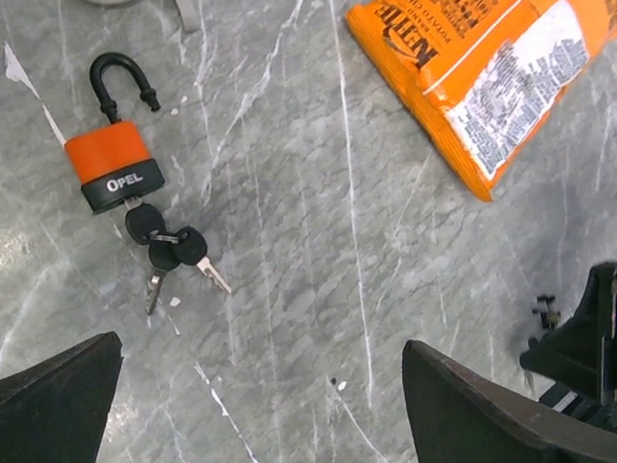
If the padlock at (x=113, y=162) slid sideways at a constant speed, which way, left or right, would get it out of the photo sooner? left
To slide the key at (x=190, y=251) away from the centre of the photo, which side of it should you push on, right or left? right
